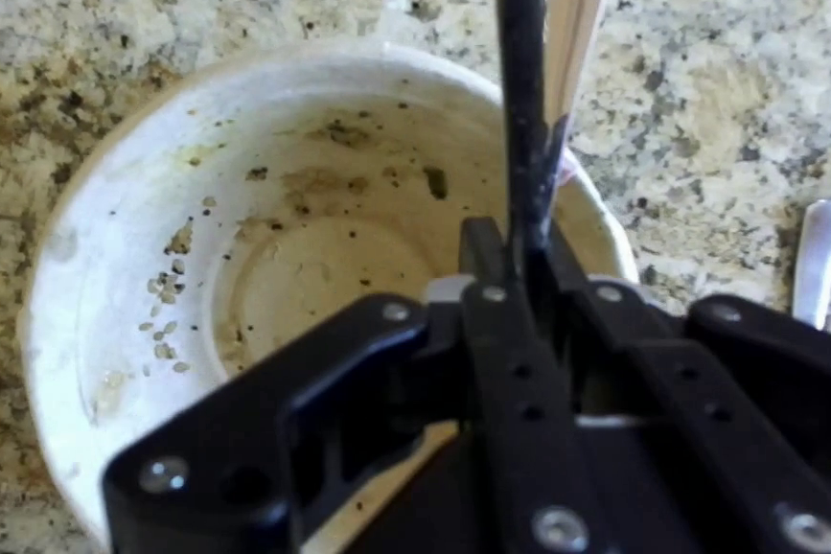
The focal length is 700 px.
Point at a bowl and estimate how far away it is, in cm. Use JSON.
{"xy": [269, 200], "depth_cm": 28.2}
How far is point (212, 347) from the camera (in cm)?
29.0
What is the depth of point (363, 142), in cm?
26.6
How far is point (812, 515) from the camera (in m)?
0.070
